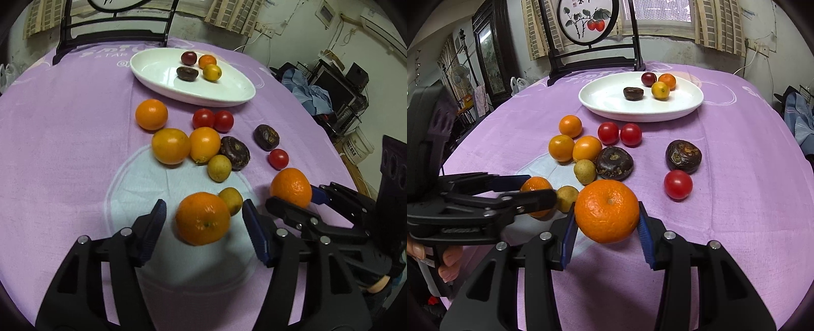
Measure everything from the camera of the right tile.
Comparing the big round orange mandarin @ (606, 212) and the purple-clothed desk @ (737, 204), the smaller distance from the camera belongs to the big round orange mandarin.
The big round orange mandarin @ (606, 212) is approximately 4.3 cm in width.
